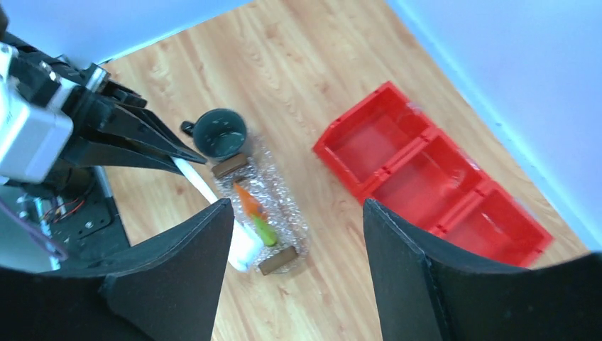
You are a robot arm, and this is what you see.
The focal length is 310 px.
(1) What's the camera depth reading for point (240, 187)? Tell me briefly.
Solution: About 41.8 cm from the camera.
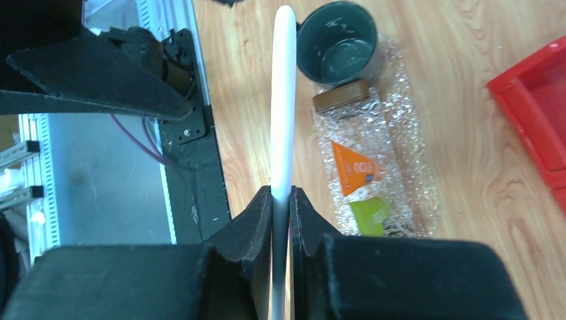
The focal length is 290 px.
(2) What's the camera depth reading for point (176, 147)? Tell me briefly.
Solution: About 50.3 cm from the camera.
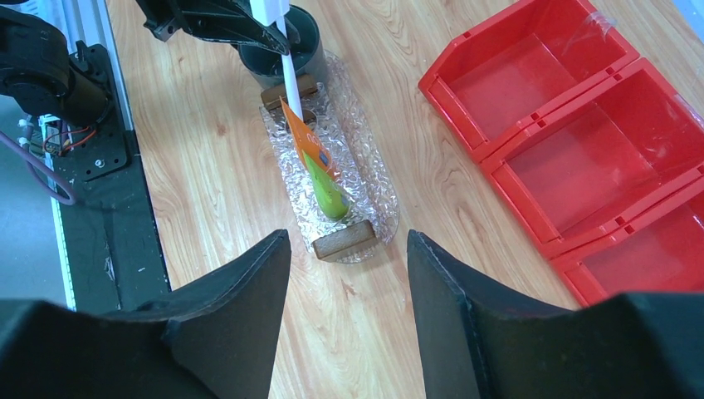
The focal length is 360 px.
(3) What's the camera depth reading for point (90, 246)? Tell me briefly.
Solution: About 44.7 cm from the camera.
